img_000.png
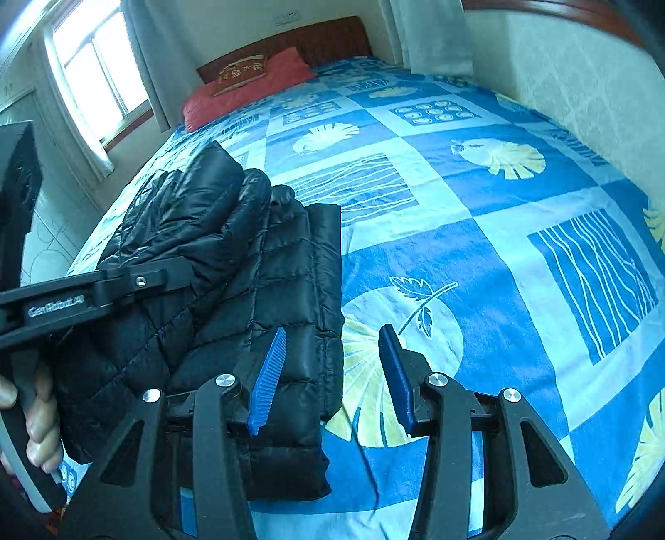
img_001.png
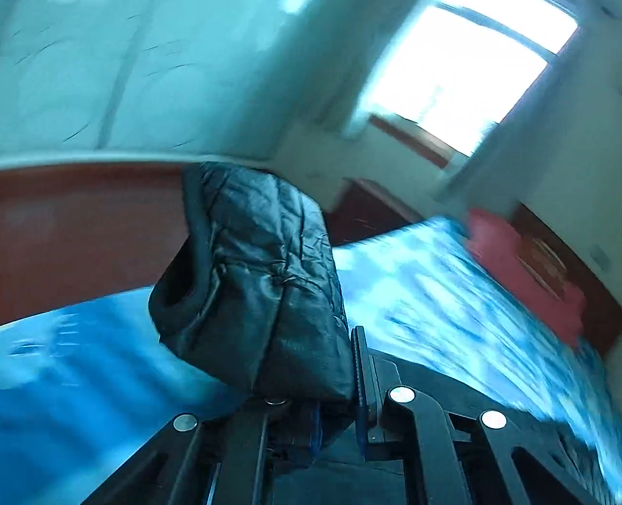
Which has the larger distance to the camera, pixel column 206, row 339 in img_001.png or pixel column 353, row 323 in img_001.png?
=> pixel column 353, row 323 in img_001.png
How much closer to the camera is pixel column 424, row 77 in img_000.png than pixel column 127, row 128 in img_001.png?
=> 72.0 cm
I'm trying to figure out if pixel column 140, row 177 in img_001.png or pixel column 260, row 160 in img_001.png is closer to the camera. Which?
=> pixel column 140, row 177 in img_001.png
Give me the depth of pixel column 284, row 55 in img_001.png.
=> 173.3 cm
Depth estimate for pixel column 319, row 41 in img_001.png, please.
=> 180.2 cm
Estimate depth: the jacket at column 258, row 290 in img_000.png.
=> 19.0 cm
